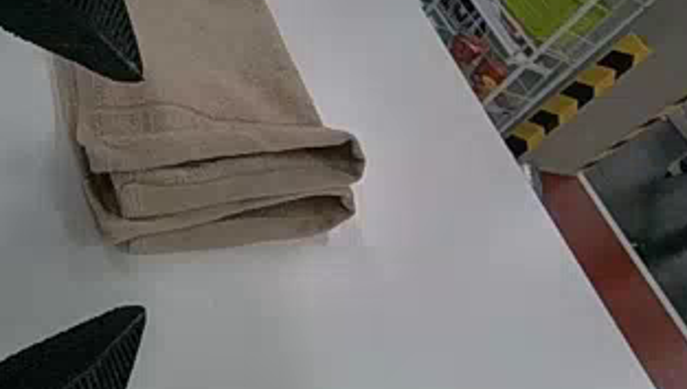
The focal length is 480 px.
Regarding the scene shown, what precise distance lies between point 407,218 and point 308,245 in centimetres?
10.5

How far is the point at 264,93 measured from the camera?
0.35 metres

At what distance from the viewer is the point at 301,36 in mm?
462

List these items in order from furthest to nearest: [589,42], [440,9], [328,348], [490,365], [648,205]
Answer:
[648,205] → [440,9] → [589,42] → [490,365] → [328,348]

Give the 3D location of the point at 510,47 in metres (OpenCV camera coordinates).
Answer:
(0.717, -0.634, 2.065)

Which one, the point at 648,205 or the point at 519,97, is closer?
the point at 519,97

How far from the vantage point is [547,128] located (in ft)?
7.61

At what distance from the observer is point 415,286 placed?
1.133 feet

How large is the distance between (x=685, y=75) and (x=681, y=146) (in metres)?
3.74

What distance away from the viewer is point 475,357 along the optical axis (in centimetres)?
33.8

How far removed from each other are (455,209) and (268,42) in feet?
0.71

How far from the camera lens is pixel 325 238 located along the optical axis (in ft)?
1.06

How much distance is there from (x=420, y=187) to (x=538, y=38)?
142.8 cm

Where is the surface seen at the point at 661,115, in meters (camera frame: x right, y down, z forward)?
(1.722, -0.428, 2.609)

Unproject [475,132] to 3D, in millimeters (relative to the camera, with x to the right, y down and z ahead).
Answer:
(150, -70, 550)

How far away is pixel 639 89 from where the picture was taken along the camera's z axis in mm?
2312

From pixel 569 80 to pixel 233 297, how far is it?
2233 mm

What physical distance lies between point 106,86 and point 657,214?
4132mm

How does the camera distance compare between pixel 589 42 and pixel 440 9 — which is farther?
pixel 440 9

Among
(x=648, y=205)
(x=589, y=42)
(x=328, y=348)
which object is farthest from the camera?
(x=648, y=205)

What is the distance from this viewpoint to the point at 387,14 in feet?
2.02

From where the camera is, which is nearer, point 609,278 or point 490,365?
point 490,365

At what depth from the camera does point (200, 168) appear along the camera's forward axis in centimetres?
27.3
